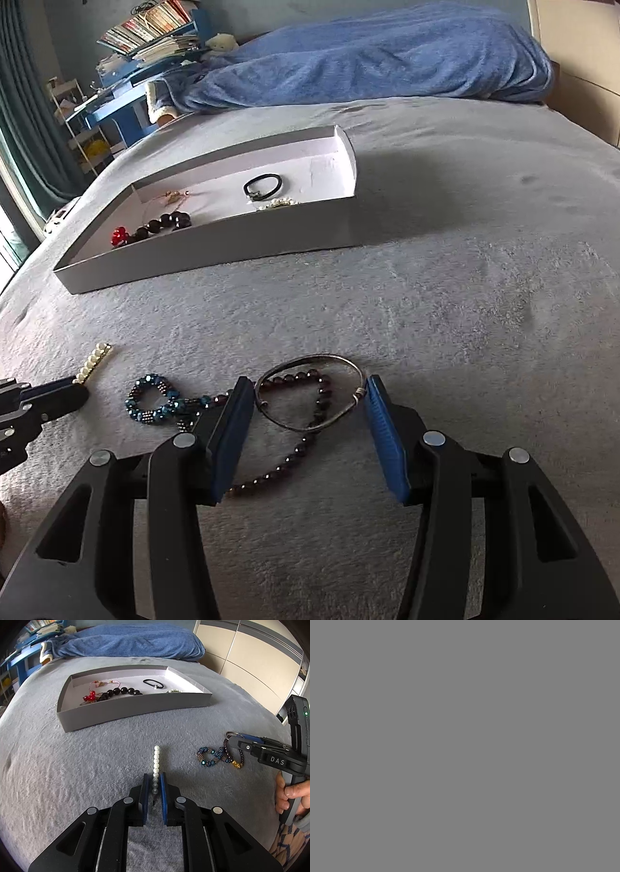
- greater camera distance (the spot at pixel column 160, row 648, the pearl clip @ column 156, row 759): The spot at pixel column 160, row 648
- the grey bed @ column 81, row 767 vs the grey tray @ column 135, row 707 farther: The grey tray
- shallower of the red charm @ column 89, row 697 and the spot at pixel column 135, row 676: The red charm @ column 89, row 697
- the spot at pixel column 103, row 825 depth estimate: 61 mm
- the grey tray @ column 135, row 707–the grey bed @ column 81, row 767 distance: 109 mm
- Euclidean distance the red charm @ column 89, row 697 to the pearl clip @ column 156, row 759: 154 mm
